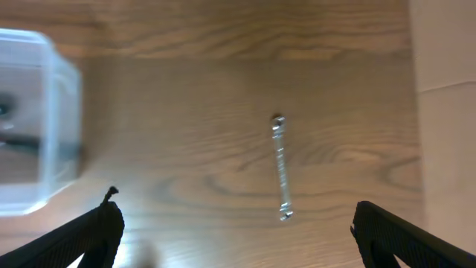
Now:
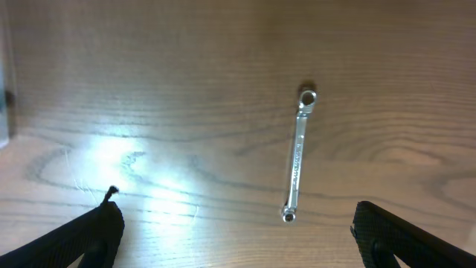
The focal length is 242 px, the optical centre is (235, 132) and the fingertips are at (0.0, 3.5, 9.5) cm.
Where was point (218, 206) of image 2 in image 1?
[231, 214]
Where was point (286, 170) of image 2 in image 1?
[274, 178]
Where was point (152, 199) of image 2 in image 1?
[182, 216]
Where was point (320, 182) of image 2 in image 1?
[301, 183]
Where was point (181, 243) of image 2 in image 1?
[206, 255]
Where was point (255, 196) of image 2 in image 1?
[257, 202]
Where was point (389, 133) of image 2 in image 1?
[338, 140]
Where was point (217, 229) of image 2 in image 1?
[233, 236]
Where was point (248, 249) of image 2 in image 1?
[260, 252]
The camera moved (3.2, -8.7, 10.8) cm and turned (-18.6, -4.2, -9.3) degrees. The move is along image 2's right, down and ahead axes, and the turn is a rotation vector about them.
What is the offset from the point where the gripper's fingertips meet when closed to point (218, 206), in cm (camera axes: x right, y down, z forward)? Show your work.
In image 1: (231, 214)
Lens distortion: small
Corrected for the turn = (231, 214) rotated by (18.6, 4.2, 9.3) degrees = (242, 133)
Parallax in y = 133 − 206 = -73 px
Pixels from centre = 133 − 132 = 1 px
Depth = (focal length × move down − pixels from centre × move ahead) ÷ parallax = (242 × (-8.7) − 1 × 10.8) ÷ (-73) = (-2105.4 − 10.8) ÷ (-73) = -2116.2 ÷ (-73) = 29.0 cm
Right of the camera = (x − centre x) × depth ÷ focal length = (218 − 235) × 29.0 ÷ 242 = -2.0 cm
Down from the camera = (y − centre y) × depth ÷ focal length = (206 − 132) × 29.0 ÷ 242 = 8.9 cm
Offset = (right, down, depth) − fingertips = (-2.0, 8.9, 29.0) − (0.0, 3.5, 9.5) = (-2.0, 5.4, 19.5) cm
Between the fingers? no
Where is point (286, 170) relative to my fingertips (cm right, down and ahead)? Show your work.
In image 1: (274, 178)
Lens distortion: small
Corrected for the turn = (274, 178) rotated by (18.6, 4.2, 9.3) degrees = (290, 106)
Parallax in y = 106 − 170 = -64 px
Pixels from centre = 106 − 132 = -26 px
Depth = (focal length × move down − pixels from centre × move ahead) ÷ parallax = (242 × (-8.7) − (-26) × 10.8) ÷ (-64) = (-2105.4 − (-280.8)) ÷ (-64) = -1824.6 ÷ (-64) = 28.5 cm
Right of the camera = (x − centre x) × depth ÷ focal length = (286 − 235) × 28.5 ÷ 242 = 6.0 cm
Down from the camera = (y − centre y) × depth ÷ focal length = (170 − 132) × 28.5 ÷ 242 = 4.5 cm
Offset = (right, down, depth) − fingertips = (6.0, 4.5, 28.5) − (0.0, 3.5, 9.5) = (6.0, 1.0, 19.0) cm
Between the fingers? no
